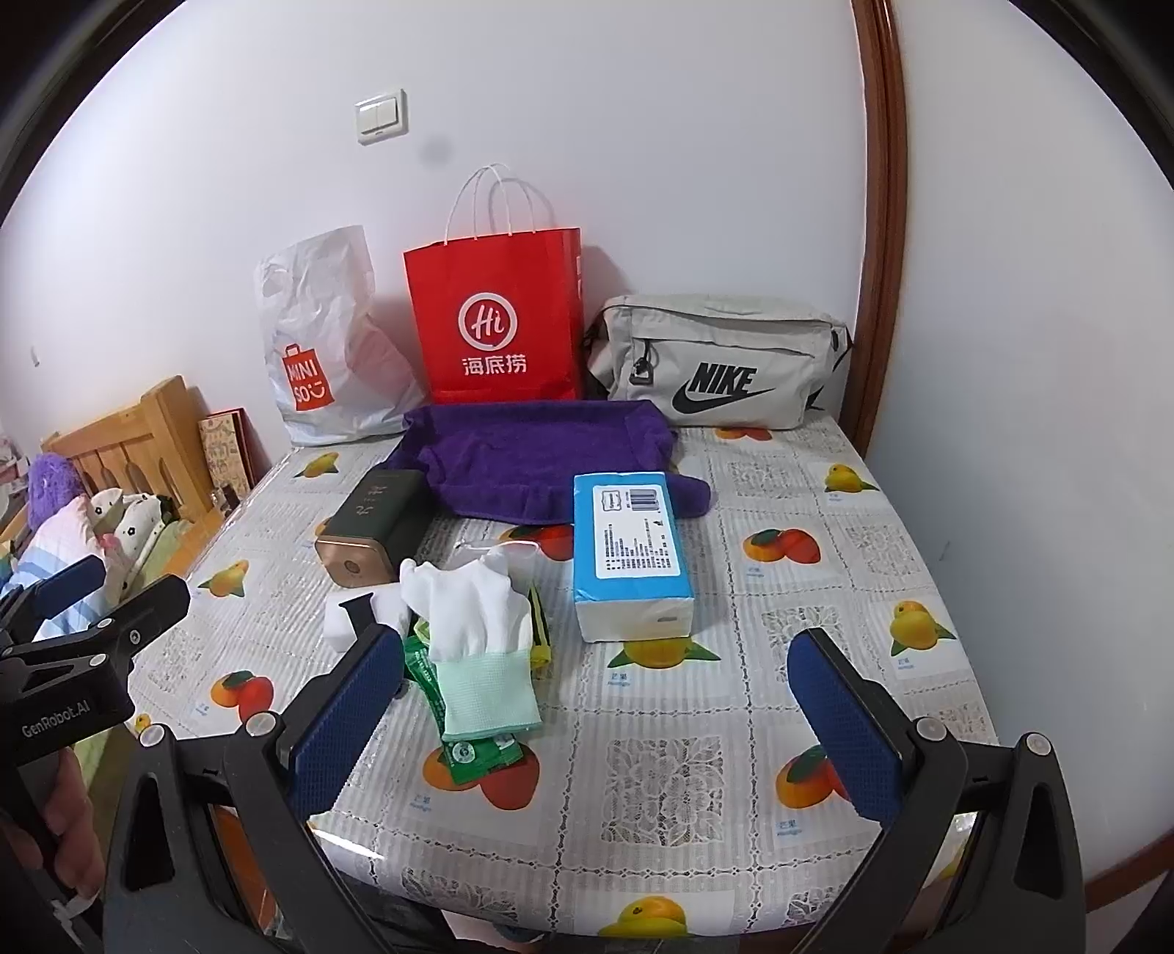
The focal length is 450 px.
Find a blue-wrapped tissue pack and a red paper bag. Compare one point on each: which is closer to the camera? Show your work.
Blue-wrapped tissue pack: at (632, 558), depth ~ 35.0 cm
Red paper bag: at (500, 323), depth ~ 57.9 cm
Compare the depths: 35.0 < 57.9
Closer to the camera: blue-wrapped tissue pack
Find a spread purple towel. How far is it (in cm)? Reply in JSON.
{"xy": [544, 456], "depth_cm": 57.6}
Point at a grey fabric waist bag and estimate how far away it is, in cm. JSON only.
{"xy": [720, 360], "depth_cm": 57.7}
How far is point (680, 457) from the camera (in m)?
0.572
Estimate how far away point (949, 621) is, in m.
0.333
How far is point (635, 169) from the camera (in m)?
0.547
